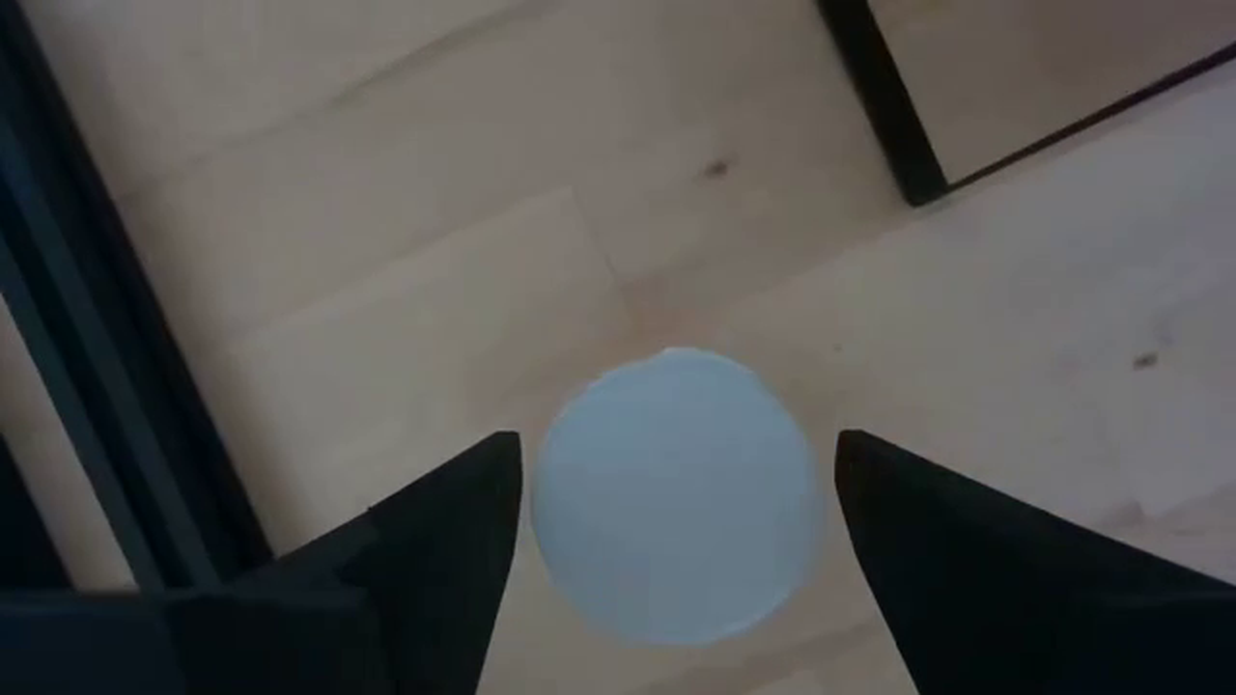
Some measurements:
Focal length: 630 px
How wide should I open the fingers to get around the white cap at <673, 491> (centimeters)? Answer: Roughly 4.3 cm
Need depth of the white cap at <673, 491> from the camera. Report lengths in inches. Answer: Roughly 3.5 in
